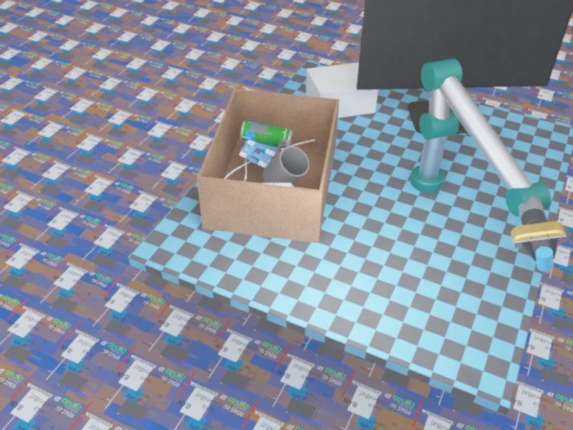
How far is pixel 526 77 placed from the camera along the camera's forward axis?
1.889 meters

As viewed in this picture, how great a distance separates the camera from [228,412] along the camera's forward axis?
202.1cm

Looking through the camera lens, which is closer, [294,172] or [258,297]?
[258,297]

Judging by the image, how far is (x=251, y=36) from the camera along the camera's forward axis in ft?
12.676

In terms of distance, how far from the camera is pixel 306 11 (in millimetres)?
4130

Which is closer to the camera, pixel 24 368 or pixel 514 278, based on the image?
pixel 514 278

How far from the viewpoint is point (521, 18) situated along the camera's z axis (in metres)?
1.755

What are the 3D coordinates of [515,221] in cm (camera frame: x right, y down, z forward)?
(59.9, 1.8, 163.8)

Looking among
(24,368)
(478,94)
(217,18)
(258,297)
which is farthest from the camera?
(217,18)

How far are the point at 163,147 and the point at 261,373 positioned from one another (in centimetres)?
136.0

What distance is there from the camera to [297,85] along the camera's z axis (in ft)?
6.924

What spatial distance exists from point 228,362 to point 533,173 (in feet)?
3.810

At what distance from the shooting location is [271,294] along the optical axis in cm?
145.0

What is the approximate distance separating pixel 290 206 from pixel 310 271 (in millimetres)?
164

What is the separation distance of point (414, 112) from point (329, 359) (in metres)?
0.885

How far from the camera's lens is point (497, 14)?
1744mm

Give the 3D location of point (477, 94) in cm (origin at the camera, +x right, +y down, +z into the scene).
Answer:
(104.0, -65.4, 341.2)
